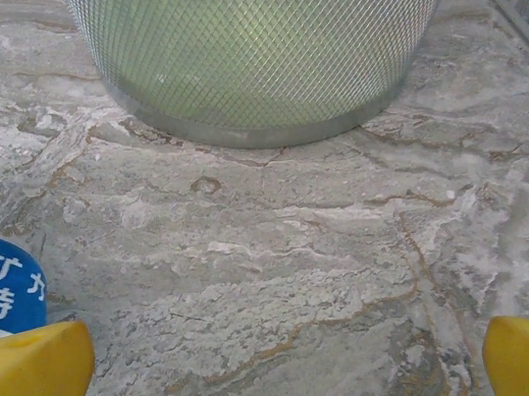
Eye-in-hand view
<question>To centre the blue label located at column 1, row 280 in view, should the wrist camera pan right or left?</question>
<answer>Left</answer>
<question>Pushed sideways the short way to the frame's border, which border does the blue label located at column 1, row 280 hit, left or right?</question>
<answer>Left</answer>
